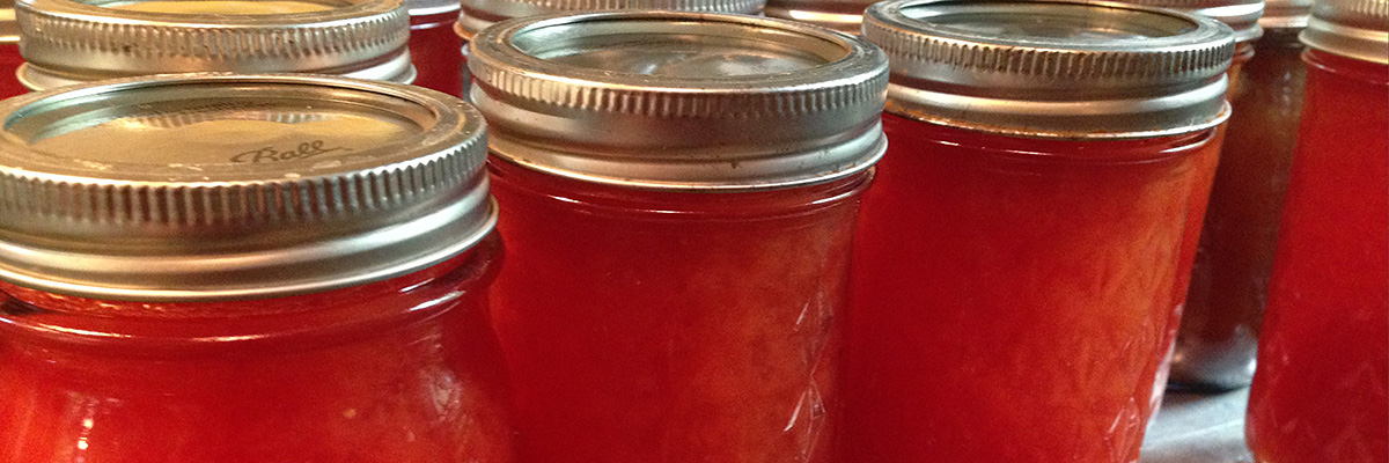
| point 34,240 z-depth | 9.4 in |
| how much farther point 1012,154 is than the glass jar neck at pixel 680,198 | 2.0 in |
| depth of the silver metal lid at pixel 681,98 | 11.0 in |
